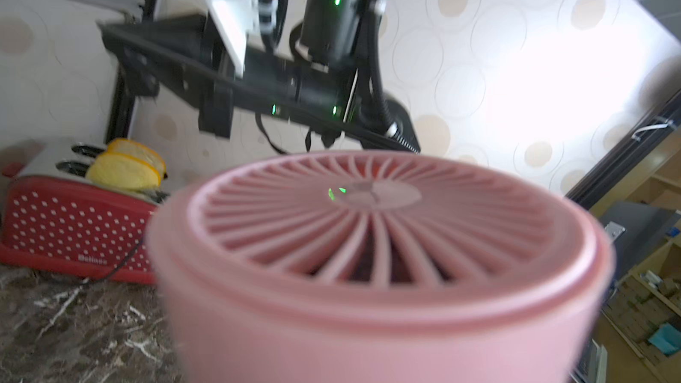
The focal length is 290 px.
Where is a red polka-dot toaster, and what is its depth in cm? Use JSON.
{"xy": [73, 230], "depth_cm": 50.8}
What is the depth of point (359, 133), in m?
0.30
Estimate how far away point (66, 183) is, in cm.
47.7
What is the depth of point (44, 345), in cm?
46.6
